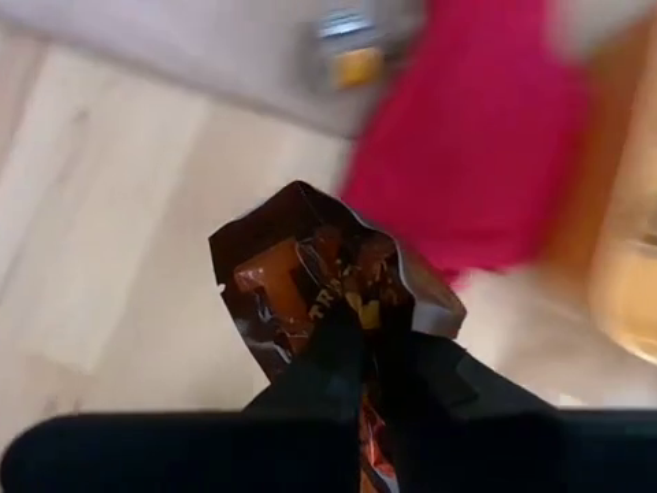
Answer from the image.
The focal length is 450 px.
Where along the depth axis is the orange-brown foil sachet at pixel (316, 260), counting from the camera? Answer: Maybe 4.4 inches.
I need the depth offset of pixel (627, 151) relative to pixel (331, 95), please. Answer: Around -1.5 inches, I think.
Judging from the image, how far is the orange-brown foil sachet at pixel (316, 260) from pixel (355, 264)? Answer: Just about 0.5 inches.
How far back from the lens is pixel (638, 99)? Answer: 8.6 inches, roughly.
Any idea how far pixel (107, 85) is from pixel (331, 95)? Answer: About 5.1 inches.
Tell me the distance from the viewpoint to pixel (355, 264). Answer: It's about 4.1 inches away.
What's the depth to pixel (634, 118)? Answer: The camera is 8.6 inches from pixel (634, 118).
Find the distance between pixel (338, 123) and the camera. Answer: The camera is 10.2 inches from pixel (338, 123).
